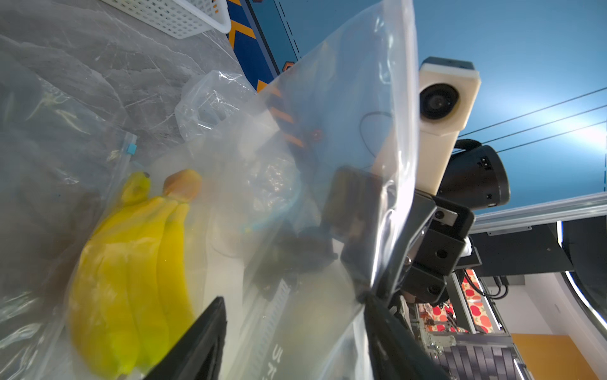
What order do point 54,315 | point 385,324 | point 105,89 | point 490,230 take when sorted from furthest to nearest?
1. point 490,230
2. point 105,89
3. point 54,315
4. point 385,324

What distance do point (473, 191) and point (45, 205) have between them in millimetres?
427

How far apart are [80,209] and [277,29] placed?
588mm

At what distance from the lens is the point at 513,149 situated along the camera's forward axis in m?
0.544

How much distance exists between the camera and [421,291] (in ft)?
0.536

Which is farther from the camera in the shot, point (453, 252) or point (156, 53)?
point (156, 53)

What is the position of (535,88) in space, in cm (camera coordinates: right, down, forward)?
(53.9, -20.6, 47.9)

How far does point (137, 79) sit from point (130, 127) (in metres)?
0.086

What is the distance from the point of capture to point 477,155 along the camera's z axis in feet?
0.670

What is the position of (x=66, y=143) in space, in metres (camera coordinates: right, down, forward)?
(-0.266, -0.047, 0.245)

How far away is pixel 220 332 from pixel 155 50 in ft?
1.519

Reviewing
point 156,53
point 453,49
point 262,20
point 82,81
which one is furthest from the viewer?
point 262,20

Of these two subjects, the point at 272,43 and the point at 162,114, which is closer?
the point at 162,114

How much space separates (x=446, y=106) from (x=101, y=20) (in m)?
0.459

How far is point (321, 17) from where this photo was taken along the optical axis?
548 mm

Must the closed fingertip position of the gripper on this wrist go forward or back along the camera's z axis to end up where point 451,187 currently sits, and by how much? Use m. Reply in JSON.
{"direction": "forward", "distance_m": 0.114}

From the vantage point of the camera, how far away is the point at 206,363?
0.253ft

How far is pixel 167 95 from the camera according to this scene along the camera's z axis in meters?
0.376

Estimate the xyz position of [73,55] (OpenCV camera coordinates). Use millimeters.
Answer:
(-286, -157, 272)

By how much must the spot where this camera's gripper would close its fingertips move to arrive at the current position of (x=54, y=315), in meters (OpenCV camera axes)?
(-0.236, 0.067, 0.111)

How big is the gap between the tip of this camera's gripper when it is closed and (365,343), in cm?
3.0

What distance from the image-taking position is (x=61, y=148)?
0.240m

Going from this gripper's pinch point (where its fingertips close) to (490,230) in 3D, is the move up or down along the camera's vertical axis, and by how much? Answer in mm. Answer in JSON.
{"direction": "down", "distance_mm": 76}

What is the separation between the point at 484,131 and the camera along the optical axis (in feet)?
1.792

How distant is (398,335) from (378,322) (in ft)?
0.036

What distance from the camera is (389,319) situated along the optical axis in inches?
3.09

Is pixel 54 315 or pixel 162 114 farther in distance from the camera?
pixel 162 114
